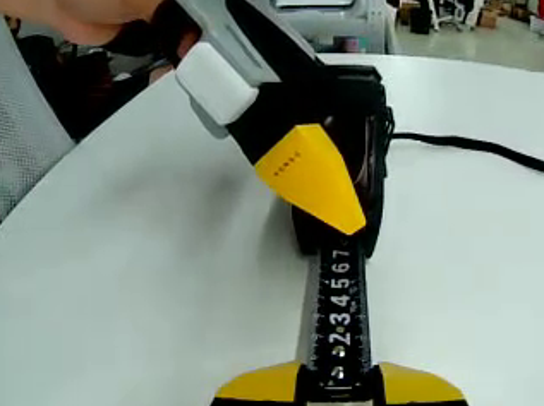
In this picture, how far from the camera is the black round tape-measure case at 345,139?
The distance from the camera to the black round tape-measure case at 345,139 is 17.0 centimeters.
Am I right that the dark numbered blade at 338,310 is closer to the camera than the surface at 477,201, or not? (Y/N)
Y.
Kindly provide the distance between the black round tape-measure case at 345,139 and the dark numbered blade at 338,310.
Going straight from the black round tape-measure case at 345,139 to the dark numbered blade at 338,310 covers 8.1 centimeters.
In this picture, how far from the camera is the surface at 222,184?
The camera sees the surface at 222,184 at a depth of 25.8 centimeters.
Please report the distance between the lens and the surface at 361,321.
The estimated depth of the surface at 361,321 from the camera is 13.0 centimeters.
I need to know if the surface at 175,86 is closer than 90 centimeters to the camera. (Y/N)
Y.
